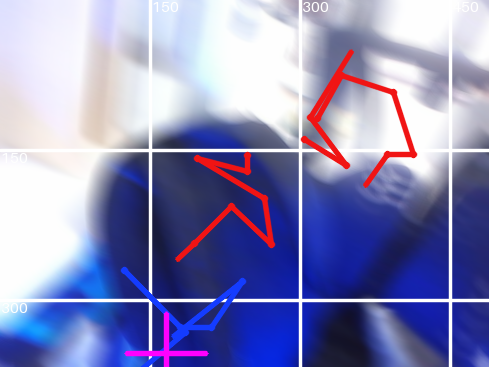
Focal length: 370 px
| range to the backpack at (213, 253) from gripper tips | 14.4in |
